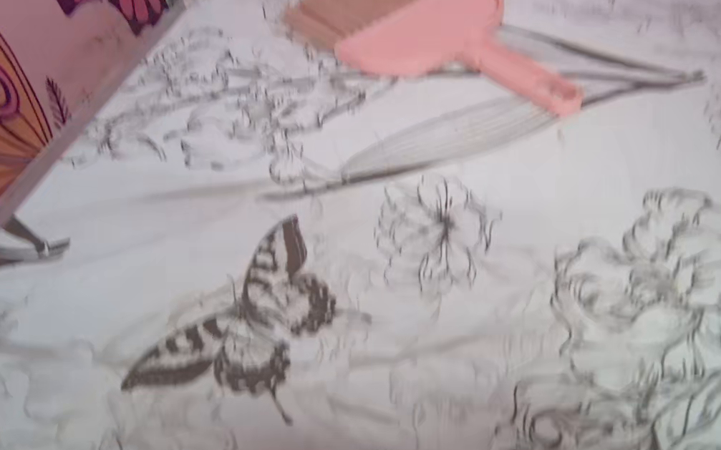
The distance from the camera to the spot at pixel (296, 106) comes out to 28.3 cm.
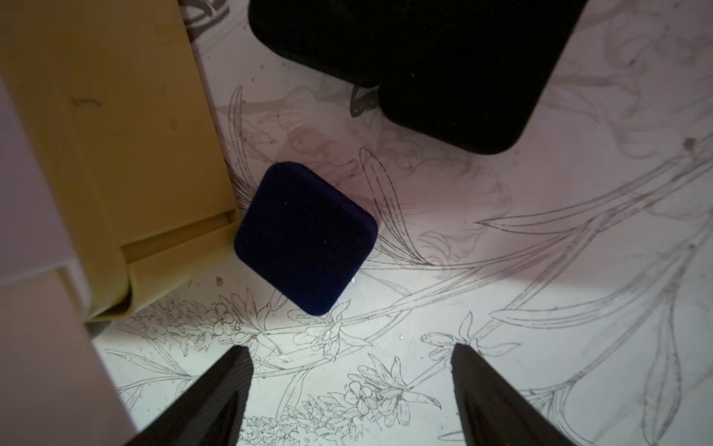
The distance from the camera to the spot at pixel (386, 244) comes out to 12.9 cm.
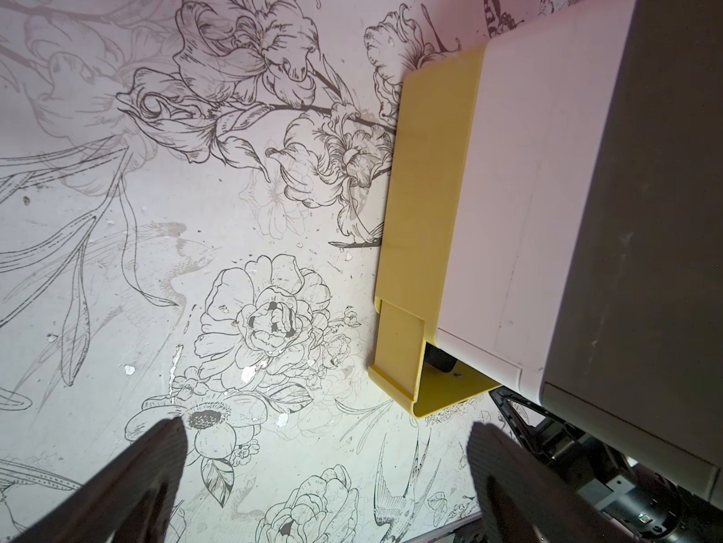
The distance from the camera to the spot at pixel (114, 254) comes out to 16.4 cm.
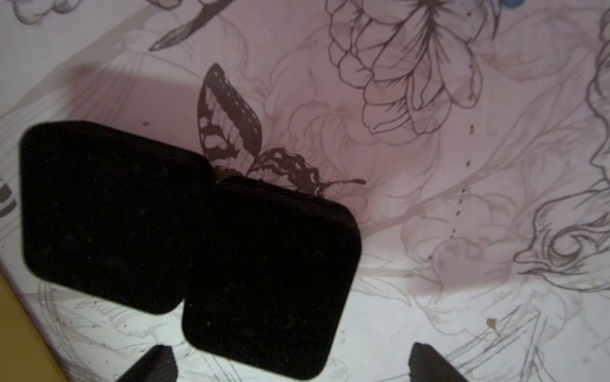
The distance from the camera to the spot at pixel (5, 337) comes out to 11.7 cm.
